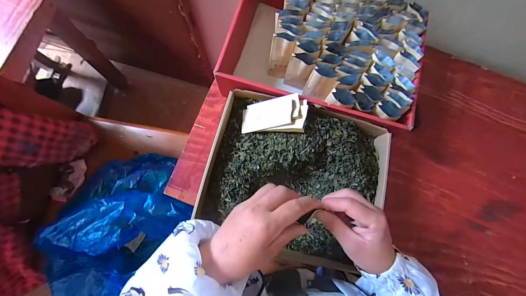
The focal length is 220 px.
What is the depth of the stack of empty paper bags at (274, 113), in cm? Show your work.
Edges: (242, 113), (307, 112)
Actual span ≈ 12.5 cm
Span in the image = √((307 - 242)² + (113 - 112)²) = 65 px
Distance = focal length × actual span / span in the image = 220 × 12.5 / 65 = 42.3 cm
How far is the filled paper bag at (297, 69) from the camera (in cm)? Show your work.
Edges: (305, 53), (293, 87)
Actual span ≈ 7.6 cm
Span in the image = √((305 - 293)² + (87 - 53)²) = 36 px
Distance = focal length × actual span / span in the image = 220 × 7.6 / 36 = 46.4 cm
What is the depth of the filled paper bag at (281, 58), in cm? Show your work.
Edges: (284, 38), (272, 76)
Actual span ≈ 8.5 cm
Span in the image = √((284 - 272)² + (76 - 38)²) = 40 px
Distance = focal length × actual span / span in the image = 220 × 8.5 / 40 = 46.8 cm
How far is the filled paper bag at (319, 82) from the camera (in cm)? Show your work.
Edges: (329, 65), (312, 98)
Actual span ≈ 7.6 cm
Span in the image = √((329 - 312)² + (98 - 65)²) = 37 px
Distance = focal length × actual span / span in the image = 220 × 7.6 / 37 = 45.2 cm
